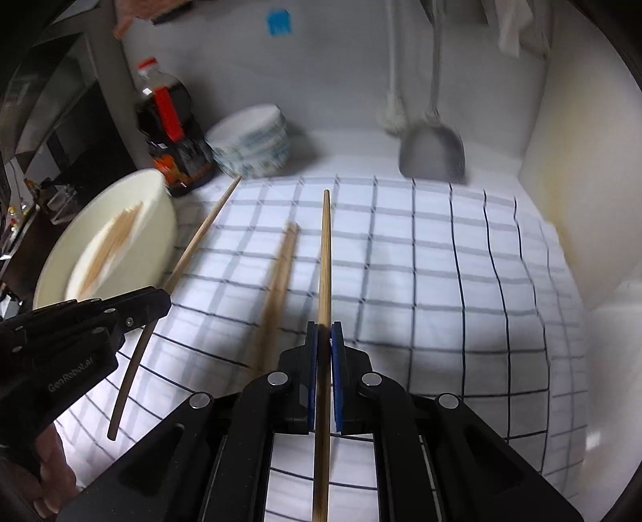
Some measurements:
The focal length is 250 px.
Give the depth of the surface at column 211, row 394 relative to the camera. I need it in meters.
0.178 m.

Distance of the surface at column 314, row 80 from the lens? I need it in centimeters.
28.8 cm.

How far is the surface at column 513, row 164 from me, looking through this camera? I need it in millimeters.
304 mm.

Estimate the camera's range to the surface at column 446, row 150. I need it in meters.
0.257 m.

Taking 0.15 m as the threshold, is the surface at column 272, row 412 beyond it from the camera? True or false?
False.

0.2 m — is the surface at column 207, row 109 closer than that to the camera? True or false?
False.

